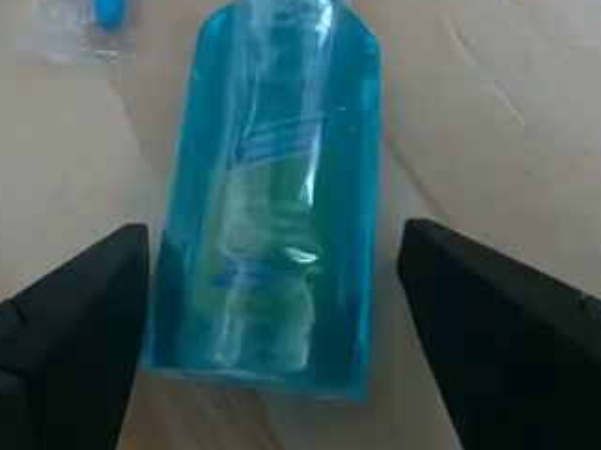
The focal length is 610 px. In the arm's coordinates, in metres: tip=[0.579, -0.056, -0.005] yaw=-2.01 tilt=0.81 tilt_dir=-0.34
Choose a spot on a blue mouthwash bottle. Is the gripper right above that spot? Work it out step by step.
Blue mouthwash bottle: pixel (264, 200)
Where the gripper would land: (285, 243)
Error right in the picture ≈ -0.002 m
Error up in the picture ≈ 0.002 m
Picture right, in the arm's axes = (cos(yaw), sin(yaw)) = (cos(-2.01), sin(-2.01)) = (-0.425, -0.905)
Picture up, in the arm's axes = (-sin(yaw), cos(yaw)) = (0.905, -0.425)
Move = error right × picture right + error up × picture up = -0.002 × (-0.425, -0.905) + 0.002 × (0.905, -0.425) = (0.003, 0.001) m
Target = tip + move = (0.579, -0.056) + (0.003, 0.001) = (0.582, -0.055) m
Length of the move = √(0.003² + 0.001²) = 0.003 m
Lined up (within 0.02 m)? 0.003 < 0.02, so yes
